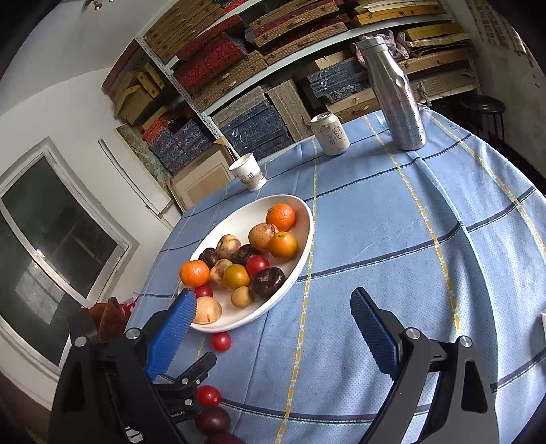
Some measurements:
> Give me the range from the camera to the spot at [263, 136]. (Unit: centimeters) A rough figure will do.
129 cm from the camera.
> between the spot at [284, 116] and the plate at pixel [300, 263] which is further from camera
The spot at [284, 116], by depth.
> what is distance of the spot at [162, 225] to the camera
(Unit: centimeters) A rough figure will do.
The spot at [162, 225] sits about 150 cm away.
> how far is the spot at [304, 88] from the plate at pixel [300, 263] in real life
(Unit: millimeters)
About 1298 mm.
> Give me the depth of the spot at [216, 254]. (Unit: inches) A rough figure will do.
Around 13 in.
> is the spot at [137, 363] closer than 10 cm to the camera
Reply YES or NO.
YES
